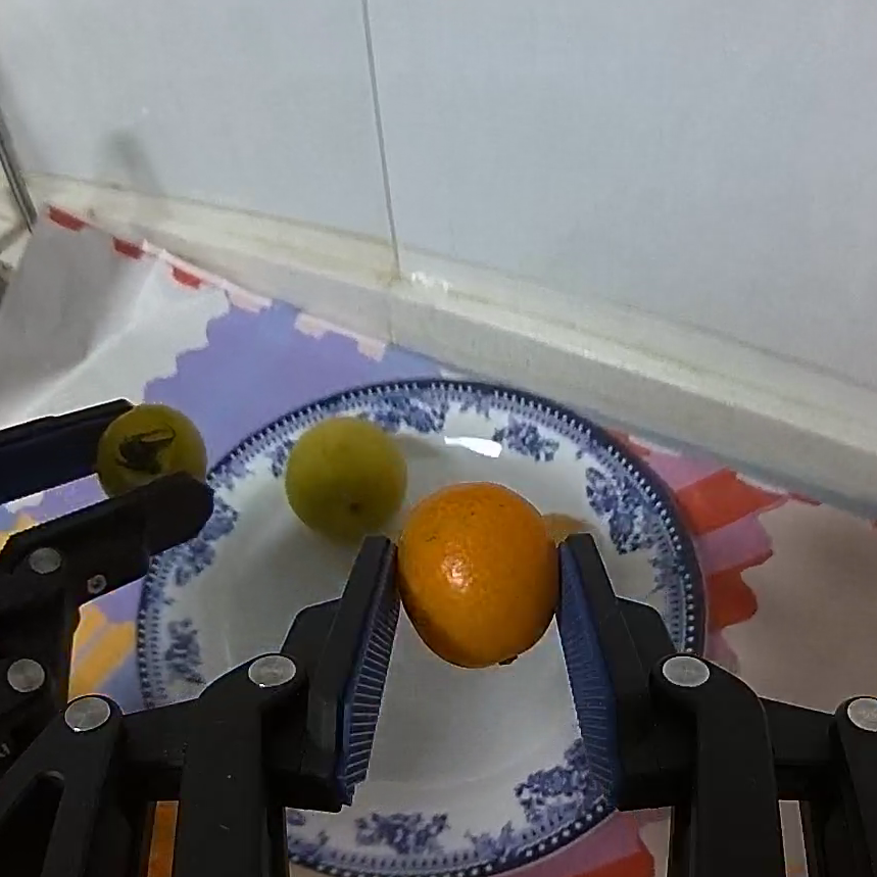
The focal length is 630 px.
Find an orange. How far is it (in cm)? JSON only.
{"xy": [479, 572], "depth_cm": 10.1}
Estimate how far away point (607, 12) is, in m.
0.183
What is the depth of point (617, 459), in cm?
26.1
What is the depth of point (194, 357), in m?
0.346
